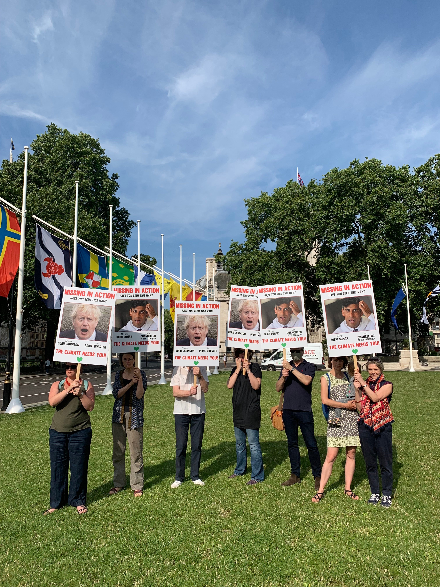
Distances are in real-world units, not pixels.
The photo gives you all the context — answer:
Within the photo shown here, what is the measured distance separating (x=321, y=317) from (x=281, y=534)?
1843 inches

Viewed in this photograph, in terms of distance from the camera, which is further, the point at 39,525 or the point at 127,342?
the point at 127,342

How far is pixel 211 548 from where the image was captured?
4.68 meters

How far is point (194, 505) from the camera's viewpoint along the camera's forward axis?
19.6ft

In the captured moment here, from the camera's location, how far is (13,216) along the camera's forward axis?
1591 cm

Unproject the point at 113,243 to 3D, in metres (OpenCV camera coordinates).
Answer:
(-10.43, -4.95, 42.97)

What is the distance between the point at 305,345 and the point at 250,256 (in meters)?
38.4

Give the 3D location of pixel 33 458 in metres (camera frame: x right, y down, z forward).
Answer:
(-3.76, 3.33, 8.84)

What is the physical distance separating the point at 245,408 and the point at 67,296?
334 centimetres

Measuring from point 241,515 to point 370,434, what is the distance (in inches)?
85.1

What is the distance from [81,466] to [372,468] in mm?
4053

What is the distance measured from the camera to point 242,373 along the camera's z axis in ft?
23.9

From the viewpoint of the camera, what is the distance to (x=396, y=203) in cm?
4006

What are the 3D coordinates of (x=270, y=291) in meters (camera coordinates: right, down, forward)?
(0.86, -0.03, 7.48)

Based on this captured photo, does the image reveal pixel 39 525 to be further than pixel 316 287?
No

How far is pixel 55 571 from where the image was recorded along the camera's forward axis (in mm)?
4195

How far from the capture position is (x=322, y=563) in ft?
14.3

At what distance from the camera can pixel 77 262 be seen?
1988 centimetres

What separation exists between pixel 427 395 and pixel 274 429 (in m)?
10.3

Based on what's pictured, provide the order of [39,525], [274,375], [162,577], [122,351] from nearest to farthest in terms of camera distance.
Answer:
[162,577] < [39,525] < [122,351] < [274,375]

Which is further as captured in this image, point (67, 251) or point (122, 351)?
point (67, 251)

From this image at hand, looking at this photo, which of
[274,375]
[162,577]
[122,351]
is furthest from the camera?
[274,375]

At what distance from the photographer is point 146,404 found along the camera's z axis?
1717cm
